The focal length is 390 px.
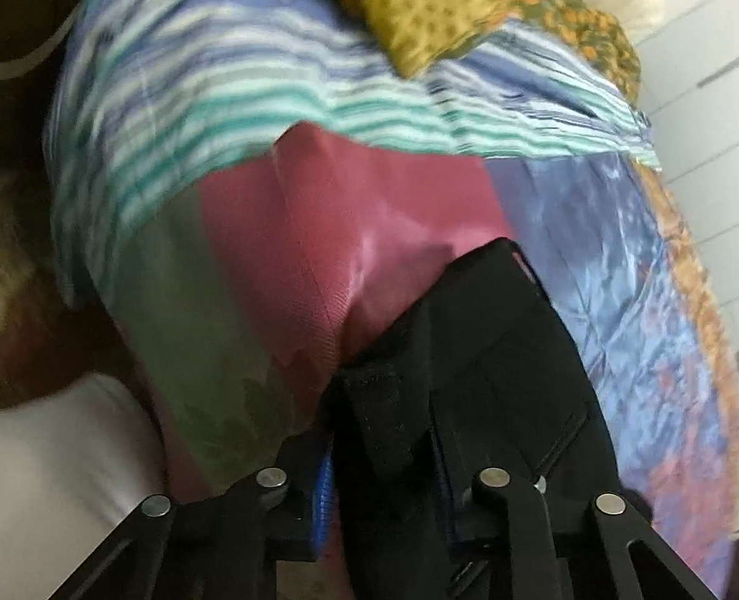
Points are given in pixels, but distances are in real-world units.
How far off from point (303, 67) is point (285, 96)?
0.04m

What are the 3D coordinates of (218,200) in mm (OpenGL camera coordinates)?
(-62, 40, -145)

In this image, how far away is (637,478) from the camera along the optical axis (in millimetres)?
292

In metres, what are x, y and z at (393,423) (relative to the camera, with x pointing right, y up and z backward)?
(0.007, -0.033, -0.101)

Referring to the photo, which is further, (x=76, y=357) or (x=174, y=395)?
(x=76, y=357)

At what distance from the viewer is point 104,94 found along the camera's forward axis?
157mm

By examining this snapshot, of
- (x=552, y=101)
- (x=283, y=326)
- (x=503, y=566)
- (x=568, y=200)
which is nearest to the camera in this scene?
(x=503, y=566)

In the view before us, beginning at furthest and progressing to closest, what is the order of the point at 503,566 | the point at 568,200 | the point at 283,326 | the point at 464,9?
the point at 568,200
the point at 464,9
the point at 283,326
the point at 503,566

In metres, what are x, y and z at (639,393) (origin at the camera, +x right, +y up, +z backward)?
(0.289, -0.101, -0.333)

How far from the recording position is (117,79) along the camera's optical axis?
15.5 cm

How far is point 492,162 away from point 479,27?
119mm

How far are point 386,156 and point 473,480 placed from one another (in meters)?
0.18

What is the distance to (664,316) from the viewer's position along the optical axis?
0.47 m

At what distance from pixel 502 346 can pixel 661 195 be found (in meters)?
1.03

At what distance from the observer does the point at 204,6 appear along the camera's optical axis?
0.16m

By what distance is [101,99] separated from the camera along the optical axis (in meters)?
0.16

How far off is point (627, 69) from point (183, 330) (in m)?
1.16

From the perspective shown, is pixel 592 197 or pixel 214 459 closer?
pixel 214 459

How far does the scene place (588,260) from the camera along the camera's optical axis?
0.34 metres

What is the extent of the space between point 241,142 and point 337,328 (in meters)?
0.09

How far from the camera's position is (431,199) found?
0.22 meters

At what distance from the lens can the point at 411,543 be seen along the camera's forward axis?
102mm

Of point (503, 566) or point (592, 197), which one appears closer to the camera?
point (503, 566)
